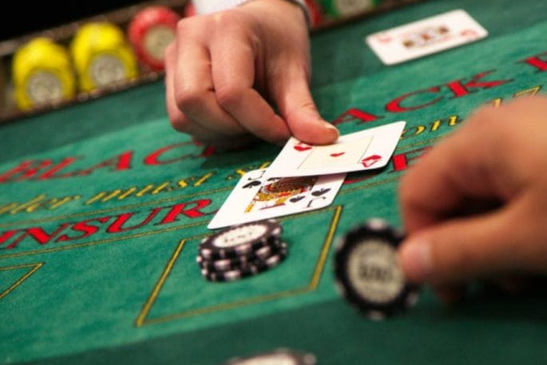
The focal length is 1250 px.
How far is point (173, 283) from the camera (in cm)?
45.8
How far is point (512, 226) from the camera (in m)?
0.383
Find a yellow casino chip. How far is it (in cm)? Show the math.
Location: (41, 73)
Endpoints: (38, 105), (45, 37)
Size in pixels = sqrt((45 - 38)^2 + (105 - 37)^2) = 68 px
Actual size: about 4.2 cm
Depth = focal length * actual size / size in pixels = 1250 * 4.2 / 68 = 77.2 cm
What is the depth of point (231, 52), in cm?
54.3
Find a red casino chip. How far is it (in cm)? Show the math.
Location: (152, 34)
Endpoints: (147, 66), (158, 6)
Size in pixels = sqrt((158 - 147)^2 + (66 - 6)^2) = 61 px
Actual size: about 3.9 cm
Depth = focal length * actual size / size in pixels = 1250 * 3.9 / 61 = 79.9 cm
